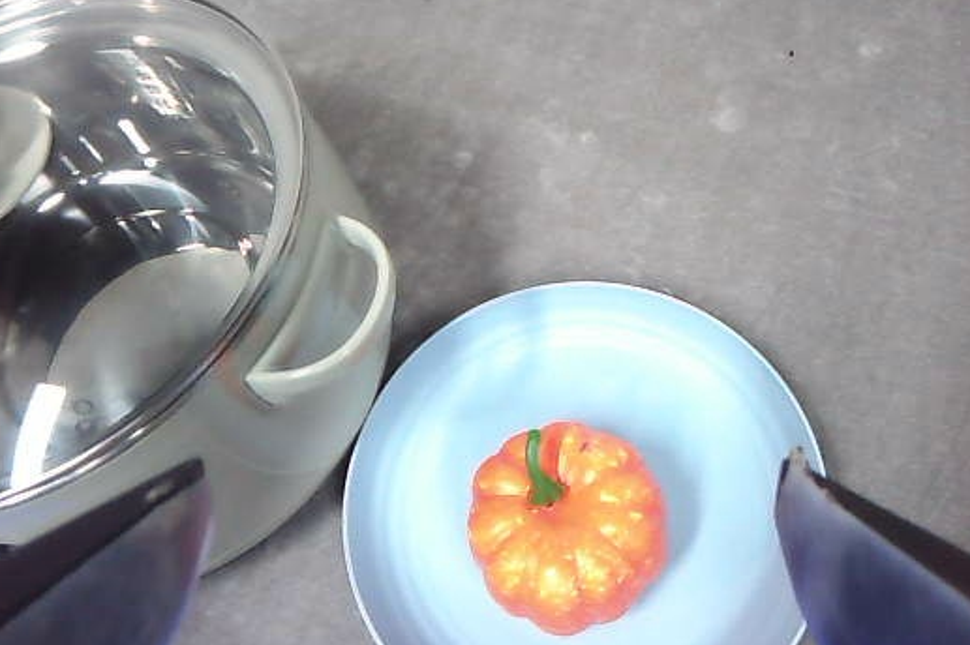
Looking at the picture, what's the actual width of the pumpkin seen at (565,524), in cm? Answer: About 7.5cm.
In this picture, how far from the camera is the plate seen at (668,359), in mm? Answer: About 389mm.
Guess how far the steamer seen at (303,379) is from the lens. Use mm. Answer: About 288mm.
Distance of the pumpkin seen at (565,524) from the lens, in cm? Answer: About 31.5cm.
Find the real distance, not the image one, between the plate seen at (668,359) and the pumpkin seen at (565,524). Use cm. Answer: About 10.9cm.
